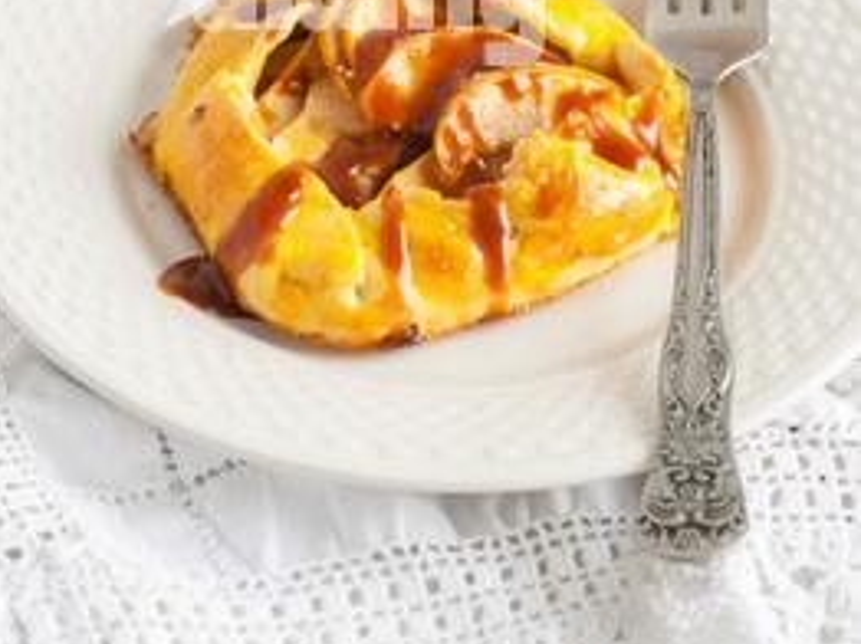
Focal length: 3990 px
What's the distance from my viewpoint to point (67, 560)?
A) 1.560 metres
B) 0.848 metres
B)
How far away does the apple pastry sit from the point where this was shot?
A) 0.513 metres
B) 0.911 metres
C) 0.289 metres
B)
Please determine how far apart the apple pastry at (412, 133) and the ornate fork handle at (698, 376) are.
A) 0.094 metres
B) 0.033 metres
C) 0.056 metres
D) 0.019 metres
A)
Tell me the distance from the camera to the silver fork.
A) 1.255 metres
B) 0.864 metres
C) 0.595 metres
B)
What depth does the camera see the ornate fork handle at (698, 376) at?
A) 0.860 metres
B) 0.545 metres
A)
